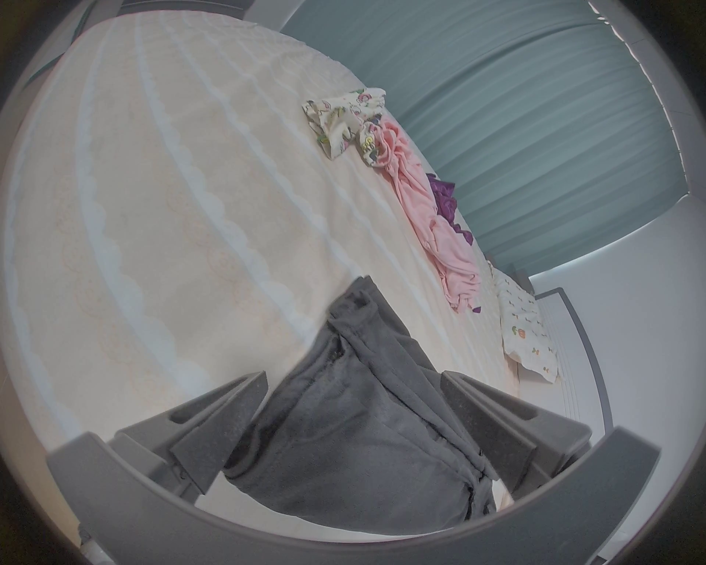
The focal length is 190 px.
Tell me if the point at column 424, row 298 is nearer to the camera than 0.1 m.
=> nope
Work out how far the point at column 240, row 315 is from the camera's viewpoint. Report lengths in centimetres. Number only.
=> 10.8
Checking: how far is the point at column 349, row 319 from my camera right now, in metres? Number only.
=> 0.151
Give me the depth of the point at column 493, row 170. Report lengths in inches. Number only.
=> 40.9
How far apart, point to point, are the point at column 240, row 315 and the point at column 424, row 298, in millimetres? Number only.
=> 248
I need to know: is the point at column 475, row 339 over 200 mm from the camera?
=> yep
